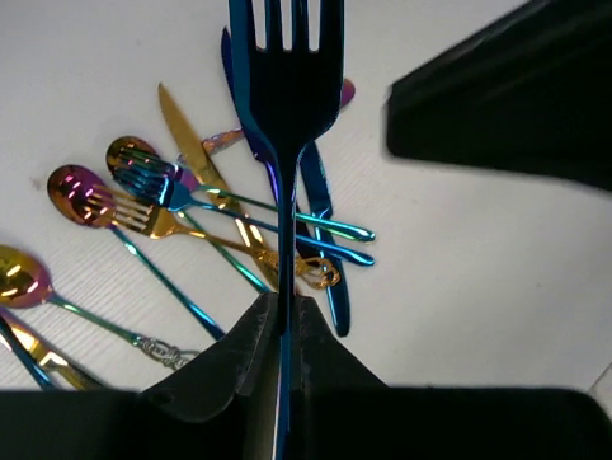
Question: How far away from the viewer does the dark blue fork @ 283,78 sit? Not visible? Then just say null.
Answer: ~0.110 m

